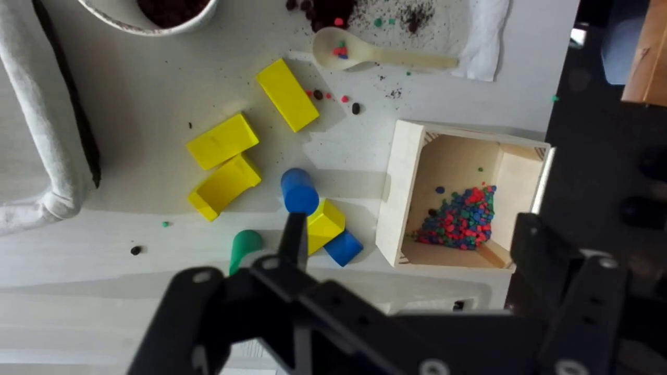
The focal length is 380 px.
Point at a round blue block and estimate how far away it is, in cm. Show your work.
Location: (299, 196)
Edge pixels: (283, 197), (314, 187)
Apparent span = √((314 - 283)² + (197 - 187)²) = 33 px
Real span ≈ 2.6 cm
Depth = focal length × real span / apparent span = 380 × 2.6 / 33 = 29.9 cm
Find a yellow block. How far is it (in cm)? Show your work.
Location: (285, 92)
Edge pixels: (268, 67), (307, 124)
Apparent span = √((307 - 268)² + (124 - 67)²) = 69 px
Real span ≈ 6.0 cm
Depth = focal length × real span / apparent span = 380 × 6.0 / 69 = 33.0 cm
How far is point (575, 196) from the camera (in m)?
1.329
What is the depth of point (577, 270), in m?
0.121
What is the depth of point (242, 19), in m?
0.331
